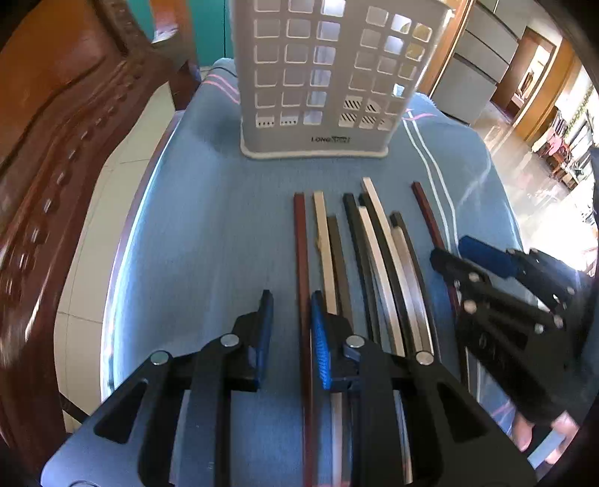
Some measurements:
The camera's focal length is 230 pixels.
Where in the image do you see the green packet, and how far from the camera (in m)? I can't find the green packet in this picture.
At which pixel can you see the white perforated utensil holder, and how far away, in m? (x=318, y=75), 0.111m
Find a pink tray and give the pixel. I can't tell, because I don't see any pink tray.
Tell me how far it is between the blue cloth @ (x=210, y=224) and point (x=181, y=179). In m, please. 0.038m
